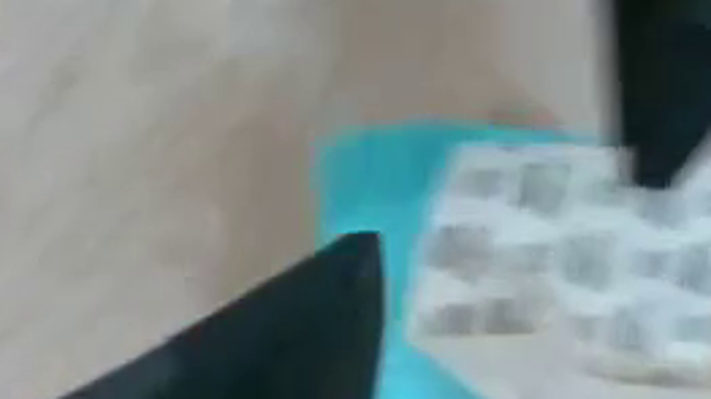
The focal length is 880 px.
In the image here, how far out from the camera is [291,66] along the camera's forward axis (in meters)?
0.24

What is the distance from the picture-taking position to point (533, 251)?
0.17m

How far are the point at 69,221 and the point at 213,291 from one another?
1.37 inches

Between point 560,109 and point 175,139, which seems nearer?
point 175,139

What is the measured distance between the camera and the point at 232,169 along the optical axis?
226 mm

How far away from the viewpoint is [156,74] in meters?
0.23

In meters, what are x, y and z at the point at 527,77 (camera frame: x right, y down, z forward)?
(0.051, -0.036, 0.258)

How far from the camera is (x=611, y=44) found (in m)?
0.17

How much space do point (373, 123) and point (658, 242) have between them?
94 mm

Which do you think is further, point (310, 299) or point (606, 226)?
point (606, 226)

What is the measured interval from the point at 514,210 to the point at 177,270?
0.286 feet

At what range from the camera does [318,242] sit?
227 millimetres

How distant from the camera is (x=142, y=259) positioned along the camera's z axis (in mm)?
215

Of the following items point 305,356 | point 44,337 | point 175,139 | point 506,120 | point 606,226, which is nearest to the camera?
point 305,356

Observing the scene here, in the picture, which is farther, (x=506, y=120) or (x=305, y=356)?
(x=506, y=120)

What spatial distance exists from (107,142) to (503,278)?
0.346 ft

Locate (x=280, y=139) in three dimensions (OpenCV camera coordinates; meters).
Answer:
(-0.018, -0.016, 0.232)

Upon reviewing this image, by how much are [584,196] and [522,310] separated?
0.083ft

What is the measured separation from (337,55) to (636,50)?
3.92 inches

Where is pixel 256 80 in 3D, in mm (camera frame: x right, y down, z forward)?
(-25, -31, 235)

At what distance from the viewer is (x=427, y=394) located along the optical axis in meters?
0.18

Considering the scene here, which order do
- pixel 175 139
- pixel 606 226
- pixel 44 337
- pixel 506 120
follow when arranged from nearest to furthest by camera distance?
pixel 606 226, pixel 44 337, pixel 175 139, pixel 506 120

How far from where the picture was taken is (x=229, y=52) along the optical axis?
236mm
